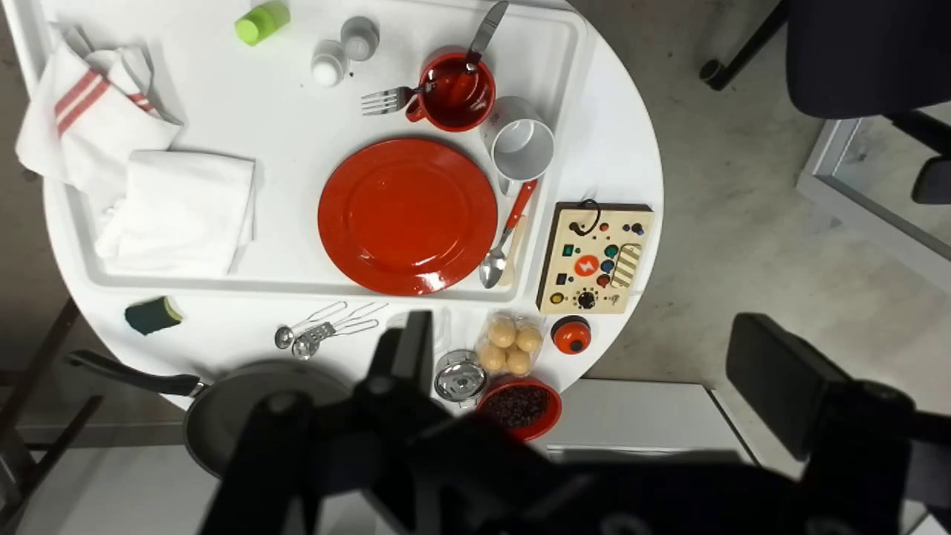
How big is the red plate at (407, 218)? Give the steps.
Real span ≈ 25.1 cm
Edges: (318, 217), (496, 217)
Span in the image = 496 − 318 = 178 px
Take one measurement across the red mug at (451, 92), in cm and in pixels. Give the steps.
Real span ≈ 9.1 cm
Edges: (419, 79), (491, 108)
Span in the image = √((491 − 419)² + (108 − 79)²) = 78 px
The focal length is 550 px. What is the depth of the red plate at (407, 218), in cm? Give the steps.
Distance = focal length × real span ÷ span in the image = 550 × 25.1 ÷ 178 = 77.6 cm
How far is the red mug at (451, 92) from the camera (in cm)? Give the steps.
Distance = focal length × real span ÷ span in the image = 550 × 9.1 ÷ 78 = 64.2 cm
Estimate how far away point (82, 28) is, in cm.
61.8
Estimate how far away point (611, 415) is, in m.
1.997
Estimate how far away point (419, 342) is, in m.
0.137
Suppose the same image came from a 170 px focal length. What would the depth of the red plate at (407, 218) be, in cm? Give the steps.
Distance = focal length × real span ÷ span in the image = 170 × 25.1 ÷ 178 = 24.0 cm
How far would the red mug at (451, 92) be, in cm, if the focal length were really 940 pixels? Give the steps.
Distance = focal length × real span ÷ span in the image = 940 × 9.1 ÷ 78 = 109.7 cm
